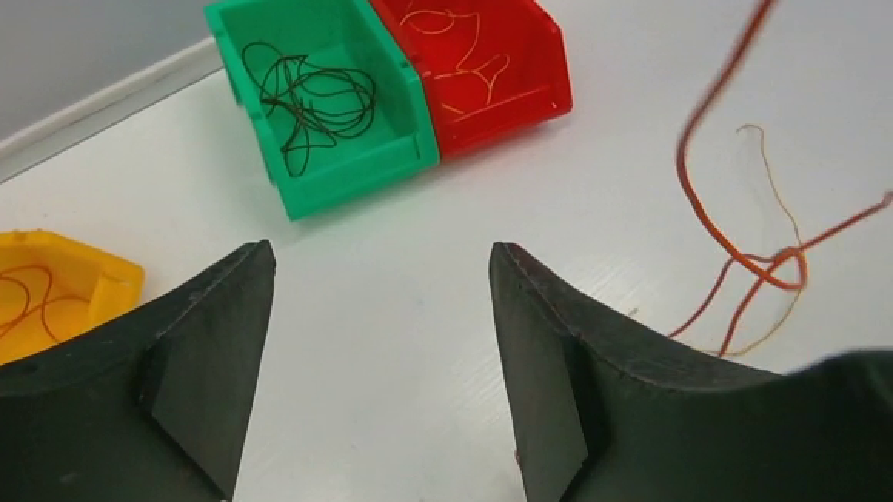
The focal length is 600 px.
Q: Suppose the lens faces north horizontally: is the yellow bin at column 2, row 297 more to the east or west of the image centre?
A: west
Q: Was the camera aimed too far right to have the yellow bin at column 2, row 297 centred?
A: yes
